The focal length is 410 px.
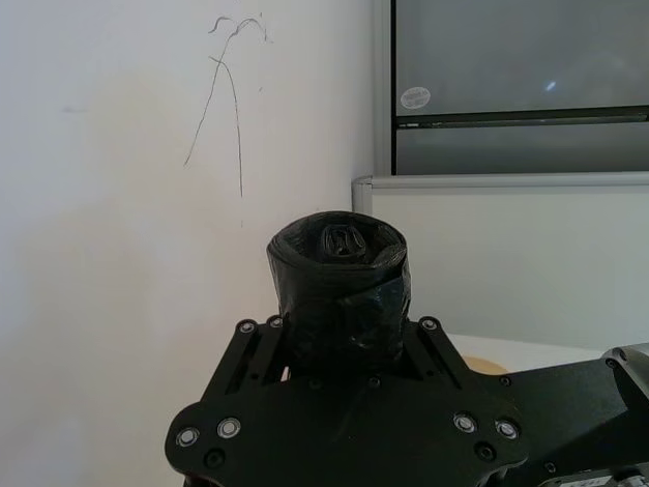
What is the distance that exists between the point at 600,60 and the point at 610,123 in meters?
0.161

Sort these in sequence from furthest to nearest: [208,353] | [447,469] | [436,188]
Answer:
1. [436,188]
2. [208,353]
3. [447,469]

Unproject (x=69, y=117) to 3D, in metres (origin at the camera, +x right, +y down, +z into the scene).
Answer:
(-0.114, -0.057, 0.181)

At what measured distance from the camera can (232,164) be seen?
0.331 metres

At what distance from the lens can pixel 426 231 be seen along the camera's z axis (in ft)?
2.783

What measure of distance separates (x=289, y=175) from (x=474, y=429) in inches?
14.96

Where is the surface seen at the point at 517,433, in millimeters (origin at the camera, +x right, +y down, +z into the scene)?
(52, 51, 109)

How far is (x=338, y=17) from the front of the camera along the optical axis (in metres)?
0.636

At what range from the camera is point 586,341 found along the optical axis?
34.17 inches

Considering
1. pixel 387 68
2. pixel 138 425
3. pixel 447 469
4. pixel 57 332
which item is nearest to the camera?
pixel 447 469

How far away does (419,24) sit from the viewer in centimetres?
104.8

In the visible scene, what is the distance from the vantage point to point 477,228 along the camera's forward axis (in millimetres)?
829

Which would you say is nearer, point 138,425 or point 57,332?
point 57,332

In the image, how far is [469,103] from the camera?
1.093 m

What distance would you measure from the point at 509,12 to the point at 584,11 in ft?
0.564

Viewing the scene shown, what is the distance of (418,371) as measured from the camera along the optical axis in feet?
0.459

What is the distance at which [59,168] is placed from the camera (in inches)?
7.04

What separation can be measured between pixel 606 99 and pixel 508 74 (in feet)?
0.833

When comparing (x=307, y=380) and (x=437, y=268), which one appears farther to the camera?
(x=437, y=268)

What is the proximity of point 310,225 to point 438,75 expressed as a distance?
1.081m

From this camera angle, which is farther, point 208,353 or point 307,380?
point 208,353

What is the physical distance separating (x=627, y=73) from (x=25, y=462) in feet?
4.324

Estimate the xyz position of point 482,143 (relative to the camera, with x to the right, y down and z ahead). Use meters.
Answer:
(0.440, -0.278, 1.124)
